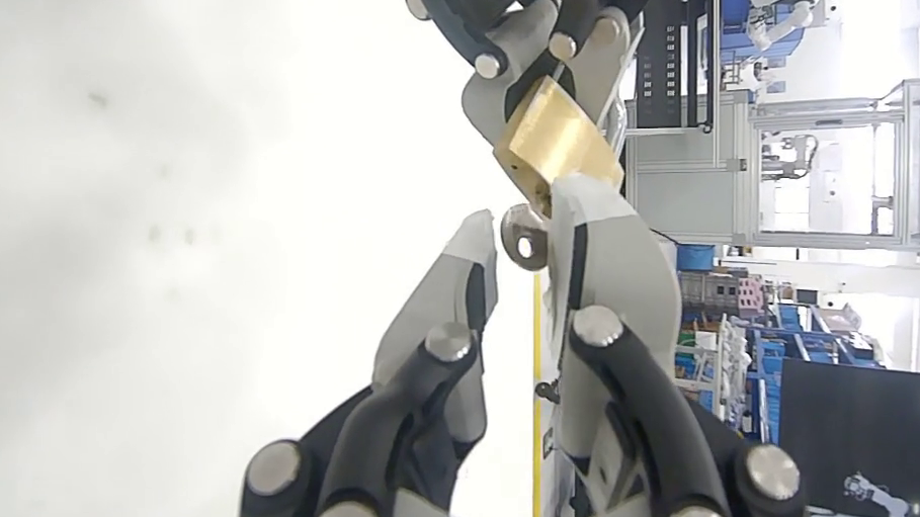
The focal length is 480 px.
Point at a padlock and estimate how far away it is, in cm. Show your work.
Pixel: (558, 142)
Opposite edges: (517, 185), (593, 122)
Size in the image = sqrt((593 - 517)**2 + (185 - 122)**2) = 99 px
Physical size ~ 3.2 cm
Depth = focal length * physical size / size in the image = 480 * 3.2 / 99 = 15.5 cm
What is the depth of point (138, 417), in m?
0.21
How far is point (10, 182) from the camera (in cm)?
17.1
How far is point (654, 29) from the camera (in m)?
2.69
